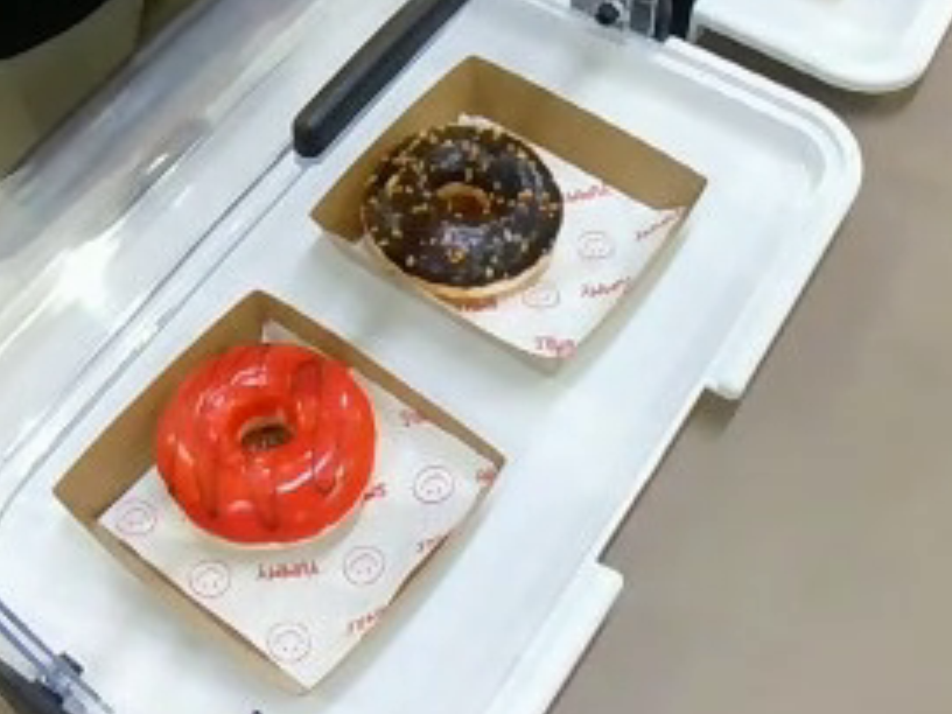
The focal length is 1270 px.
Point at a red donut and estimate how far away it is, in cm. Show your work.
Location: (267, 428)
Endpoints: (155, 444), (372, 444)
Size in pixels = 372 - 155 = 217 px
Real size ≈ 9.0 cm
Depth = focal length × real size / size in pixels = 1270 × 9.0 / 217 = 52.7 cm
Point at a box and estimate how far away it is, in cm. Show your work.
Location: (642, 194)
Endpoints: (386, 134), (643, 284)
Size in pixels = √((643 - 386)² + (284 - 134)²) = 298 px
Real size ≈ 14.4 cm
Depth = focal length × real size / size in pixels = 1270 × 14.4 / 298 = 61.4 cm
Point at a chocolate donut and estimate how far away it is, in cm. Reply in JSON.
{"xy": [463, 208], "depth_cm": 58.5}
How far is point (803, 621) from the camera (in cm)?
51.8
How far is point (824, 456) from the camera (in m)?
0.559
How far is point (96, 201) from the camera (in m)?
0.387
